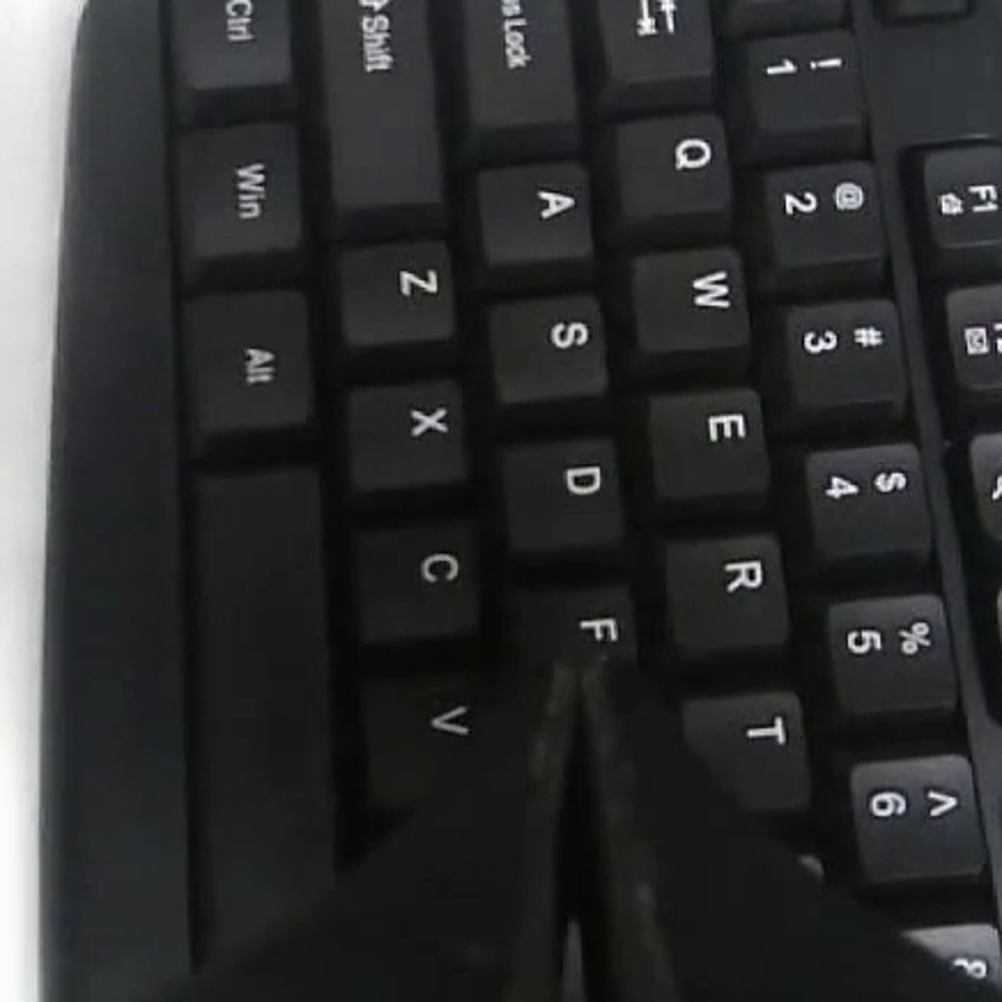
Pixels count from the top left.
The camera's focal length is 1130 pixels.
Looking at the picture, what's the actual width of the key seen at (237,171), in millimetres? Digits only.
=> 16
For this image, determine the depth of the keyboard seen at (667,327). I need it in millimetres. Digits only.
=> 146
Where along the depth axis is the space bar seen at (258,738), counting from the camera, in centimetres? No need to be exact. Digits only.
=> 14
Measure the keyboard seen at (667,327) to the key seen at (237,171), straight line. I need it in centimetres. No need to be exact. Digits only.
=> 6
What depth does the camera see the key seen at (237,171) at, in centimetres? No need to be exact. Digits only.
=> 15
